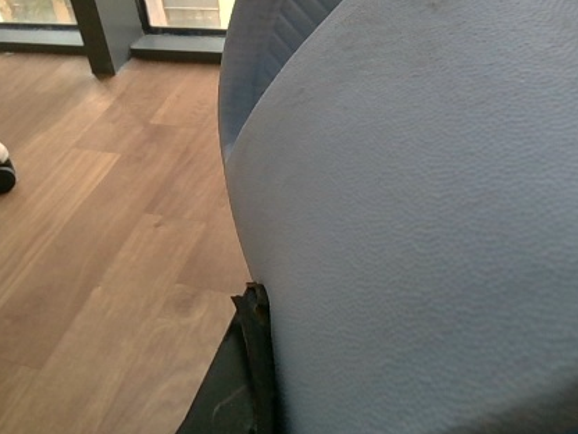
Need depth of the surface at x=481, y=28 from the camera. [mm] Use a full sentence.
Looking through the camera, the surface at x=481, y=28 is about 74 mm away.
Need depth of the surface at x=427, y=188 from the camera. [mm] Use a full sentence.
Looking through the camera, the surface at x=427, y=188 is about 67 mm away.
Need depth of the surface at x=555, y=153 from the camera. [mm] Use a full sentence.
Looking through the camera, the surface at x=555, y=153 is about 64 mm away.
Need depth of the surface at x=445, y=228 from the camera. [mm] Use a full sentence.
Looking through the camera, the surface at x=445, y=228 is about 65 mm away.
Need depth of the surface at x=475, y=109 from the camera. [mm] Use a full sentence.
Looking through the camera, the surface at x=475, y=109 is about 69 mm away.
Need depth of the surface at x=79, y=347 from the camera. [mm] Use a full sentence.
Looking through the camera, the surface at x=79, y=347 is about 737 mm away.
